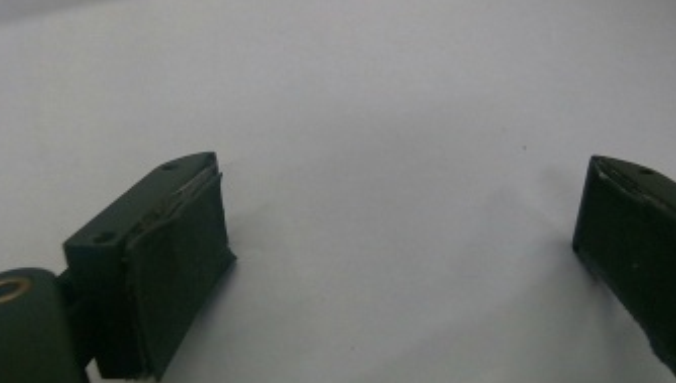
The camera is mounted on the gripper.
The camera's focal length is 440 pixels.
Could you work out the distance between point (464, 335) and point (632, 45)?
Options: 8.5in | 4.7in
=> 4.7in
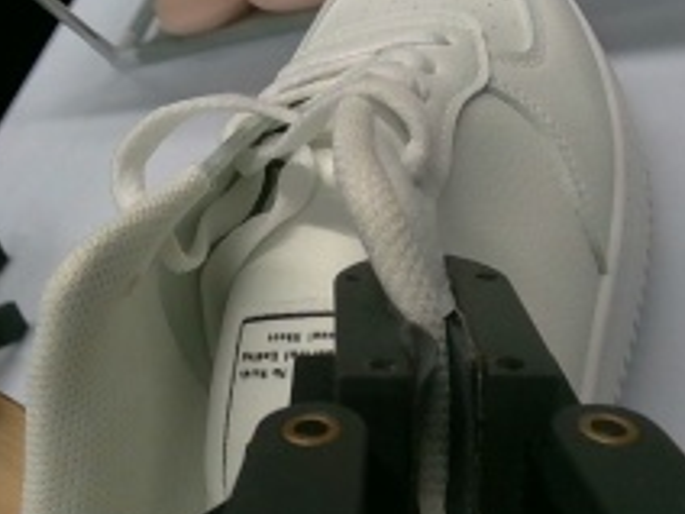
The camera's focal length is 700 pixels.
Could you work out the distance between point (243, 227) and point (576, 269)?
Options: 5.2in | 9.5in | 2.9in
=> 2.9in
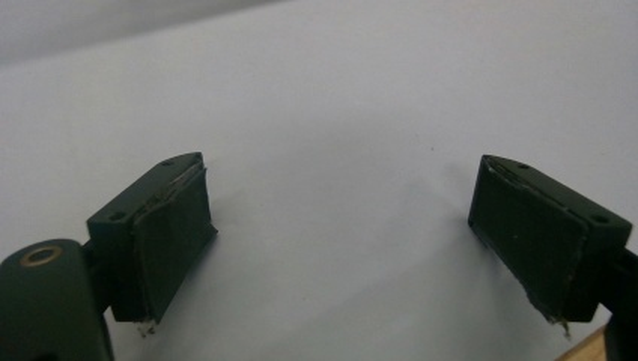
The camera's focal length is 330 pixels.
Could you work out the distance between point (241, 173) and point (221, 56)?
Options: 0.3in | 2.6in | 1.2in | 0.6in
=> 2.6in
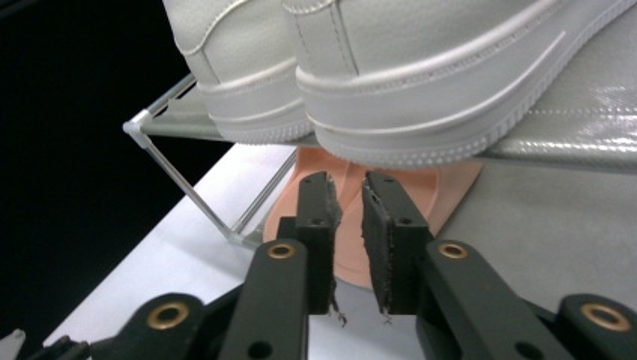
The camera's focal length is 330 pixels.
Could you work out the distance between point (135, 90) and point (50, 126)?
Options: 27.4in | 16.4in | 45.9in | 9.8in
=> 9.8in
